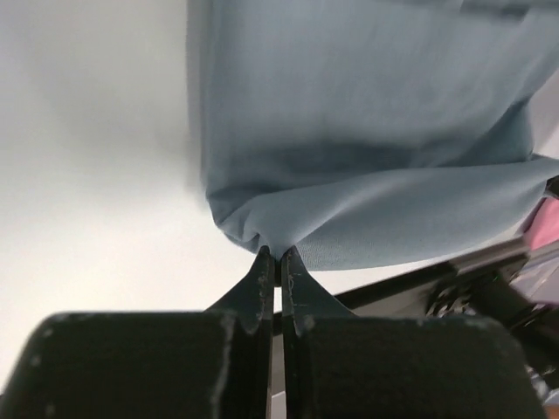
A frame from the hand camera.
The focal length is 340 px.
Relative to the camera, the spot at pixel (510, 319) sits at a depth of 41 cm.
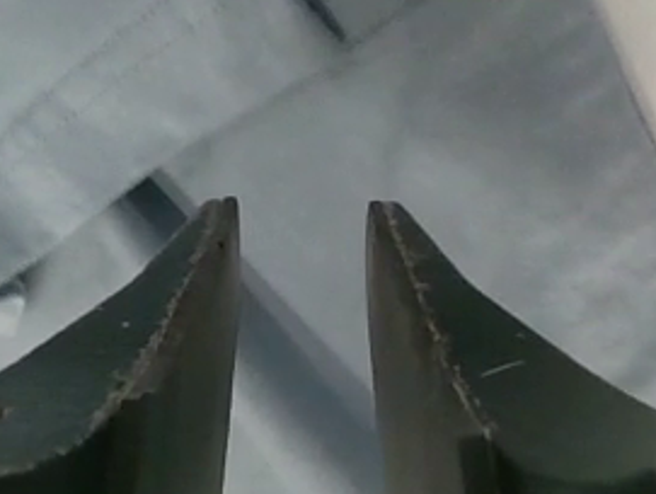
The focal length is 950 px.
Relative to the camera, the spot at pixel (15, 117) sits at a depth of 20 cm.
